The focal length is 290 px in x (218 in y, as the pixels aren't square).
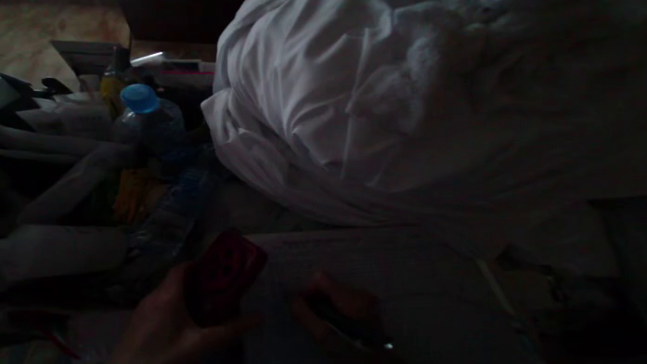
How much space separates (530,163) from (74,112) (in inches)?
18.31

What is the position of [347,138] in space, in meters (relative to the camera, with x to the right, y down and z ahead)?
(0.014, -0.040, 0.213)

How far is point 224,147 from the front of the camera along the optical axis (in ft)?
1.02

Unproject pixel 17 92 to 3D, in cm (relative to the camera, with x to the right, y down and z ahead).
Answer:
(-40.9, -16.1, 30.0)

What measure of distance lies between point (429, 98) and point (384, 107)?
27mm

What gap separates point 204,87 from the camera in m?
0.41

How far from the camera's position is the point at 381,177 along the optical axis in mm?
236

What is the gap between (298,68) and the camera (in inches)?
8.22

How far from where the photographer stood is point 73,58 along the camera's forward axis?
0.33 m

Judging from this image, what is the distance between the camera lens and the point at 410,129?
0.22 metres

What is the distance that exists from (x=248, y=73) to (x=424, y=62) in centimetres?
15.3

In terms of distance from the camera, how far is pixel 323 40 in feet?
0.69

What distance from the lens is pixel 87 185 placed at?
0.31 meters

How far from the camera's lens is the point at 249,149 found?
304 mm

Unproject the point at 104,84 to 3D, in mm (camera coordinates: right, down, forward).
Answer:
(-264, -159, 298)

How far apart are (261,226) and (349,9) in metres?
0.33
